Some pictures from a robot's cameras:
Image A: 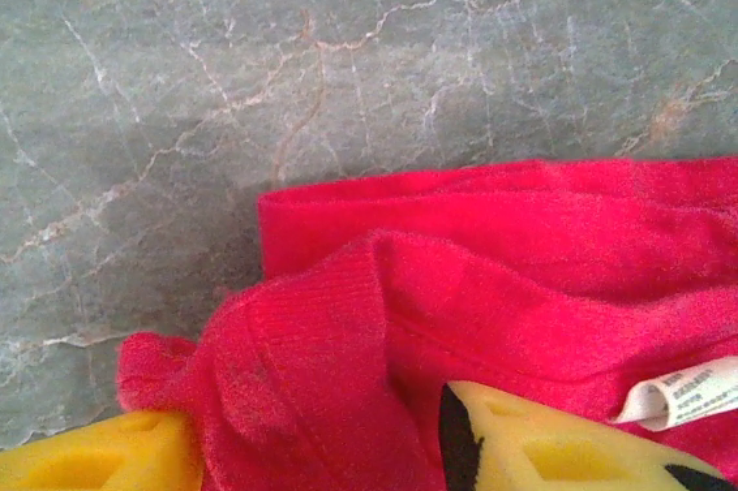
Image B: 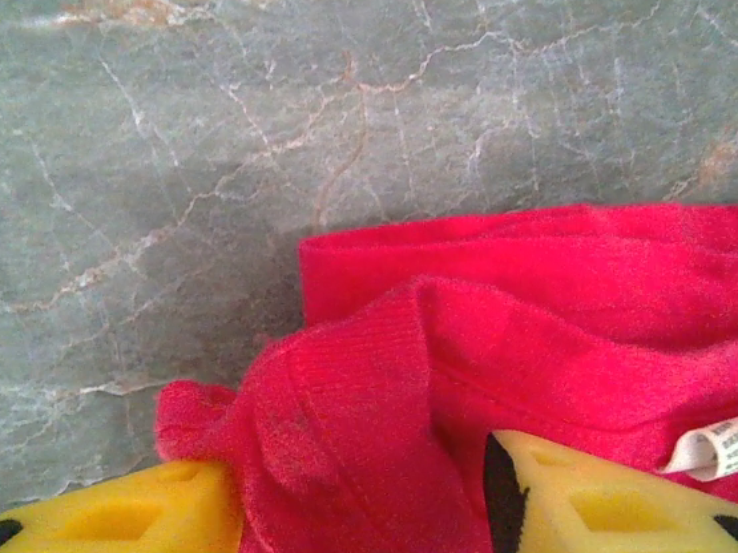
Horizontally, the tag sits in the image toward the right.
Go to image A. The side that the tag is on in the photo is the right.
